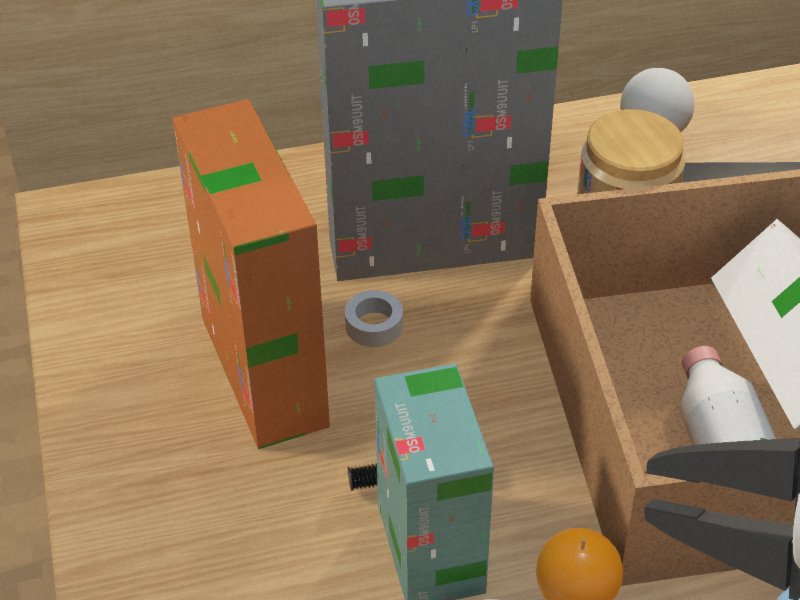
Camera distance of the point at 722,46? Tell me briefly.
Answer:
Seen from the camera, the point at 722,46 lies at a depth of 1.72 m.
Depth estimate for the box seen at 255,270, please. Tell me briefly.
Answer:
The z-distance from the camera to the box seen at 255,270 is 1.04 m.
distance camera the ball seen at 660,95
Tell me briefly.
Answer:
The distance from the camera to the ball seen at 660,95 is 1.40 m.
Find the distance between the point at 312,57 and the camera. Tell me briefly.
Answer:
Along the camera's viewing axis, the point at 312,57 is 1.58 m out.
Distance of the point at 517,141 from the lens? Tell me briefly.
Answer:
Seen from the camera, the point at 517,141 lies at a depth of 1.23 m.
